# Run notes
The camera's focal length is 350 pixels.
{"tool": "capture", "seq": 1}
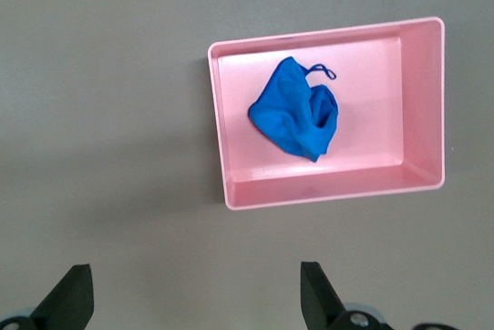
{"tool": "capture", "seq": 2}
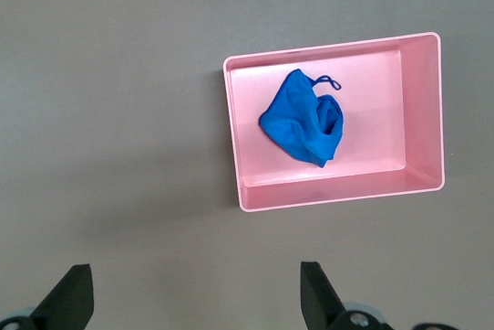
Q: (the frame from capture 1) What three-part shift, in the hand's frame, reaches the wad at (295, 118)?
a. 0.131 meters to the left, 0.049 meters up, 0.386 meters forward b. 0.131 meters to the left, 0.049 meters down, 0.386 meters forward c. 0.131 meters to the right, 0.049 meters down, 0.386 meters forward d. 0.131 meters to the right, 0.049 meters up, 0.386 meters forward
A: d
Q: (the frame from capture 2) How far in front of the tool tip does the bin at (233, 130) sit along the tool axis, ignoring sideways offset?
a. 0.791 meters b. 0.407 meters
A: b
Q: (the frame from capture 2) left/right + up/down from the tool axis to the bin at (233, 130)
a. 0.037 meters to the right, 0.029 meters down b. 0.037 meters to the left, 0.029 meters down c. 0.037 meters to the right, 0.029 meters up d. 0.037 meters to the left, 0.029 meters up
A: c
